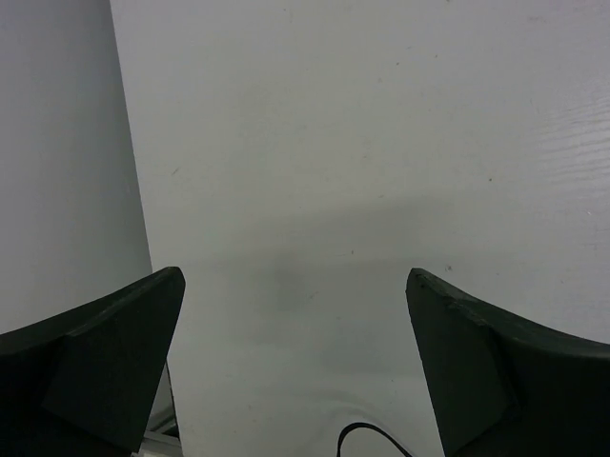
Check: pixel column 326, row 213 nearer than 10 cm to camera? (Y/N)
N
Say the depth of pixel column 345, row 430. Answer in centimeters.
26.3 cm
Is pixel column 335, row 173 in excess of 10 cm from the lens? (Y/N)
Y
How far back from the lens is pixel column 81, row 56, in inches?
16.0 in
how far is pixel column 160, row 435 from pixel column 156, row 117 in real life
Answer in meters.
0.325 m
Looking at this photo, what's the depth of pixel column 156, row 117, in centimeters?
32.5 cm
